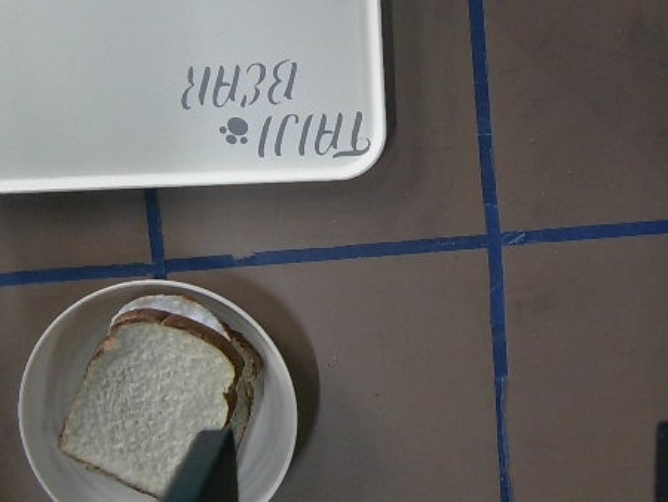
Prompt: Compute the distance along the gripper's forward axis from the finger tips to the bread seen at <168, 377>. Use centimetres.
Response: about 30 centimetres

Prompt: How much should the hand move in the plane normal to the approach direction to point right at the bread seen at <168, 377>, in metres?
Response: 0.16 metres to the left, 0.10 metres down

